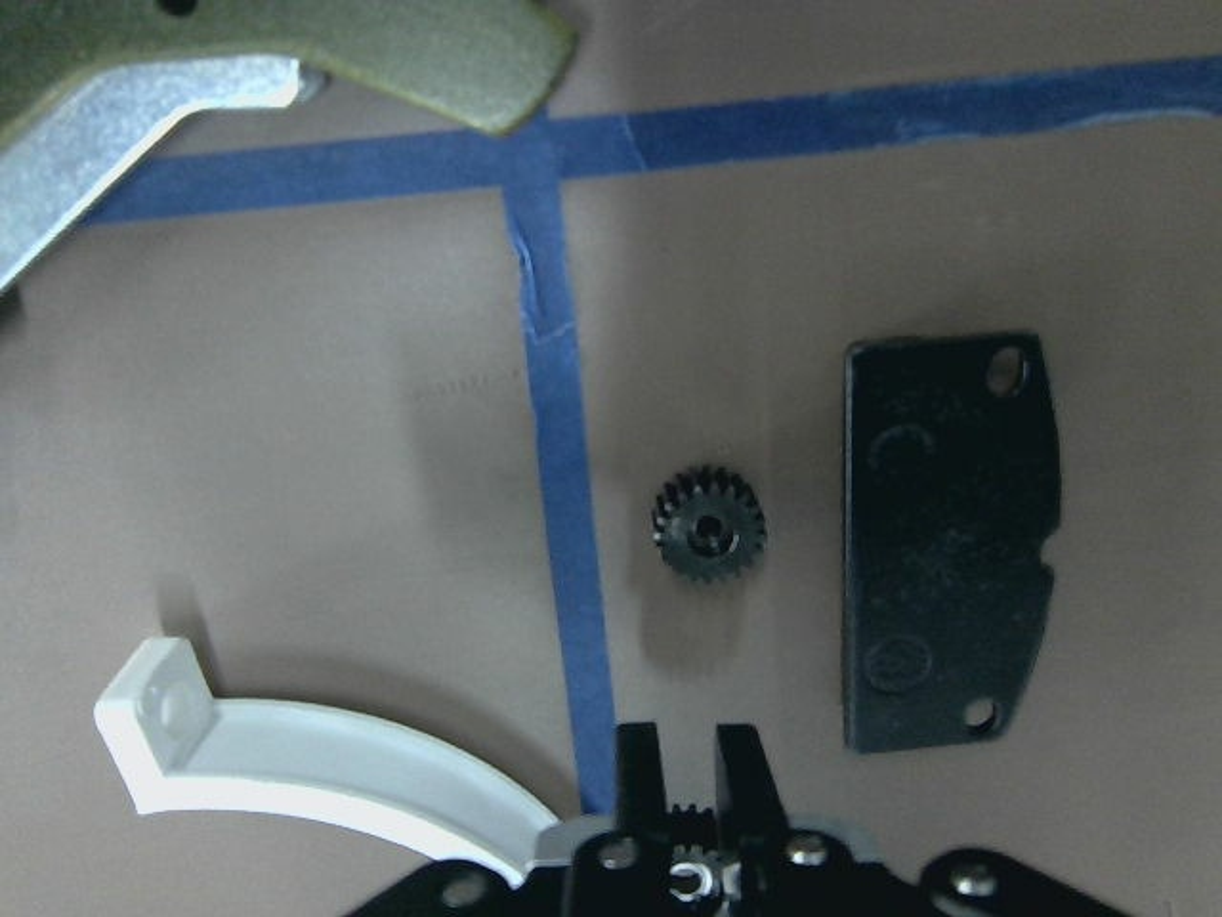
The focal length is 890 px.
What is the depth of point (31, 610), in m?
0.183
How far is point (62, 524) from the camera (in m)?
0.176
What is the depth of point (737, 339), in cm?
16.7
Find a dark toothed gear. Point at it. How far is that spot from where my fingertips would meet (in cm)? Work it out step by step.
Where the fingertips would meet: at (684, 779), depth ≈ 16.0 cm
Dark toothed gear: at (711, 533), depth ≈ 17.3 cm
Ahead = object depth - fingertip depth = 17.3 - 16.0 = 1.3 cm
Right of the fingertips ≈ 0.6 cm
Down from the fingertips ≈ -4.3 cm
Total distance = √(ahead² + right² + down²) = √(1.3² + 0.6² + (-4.3)²) = 4.5 cm
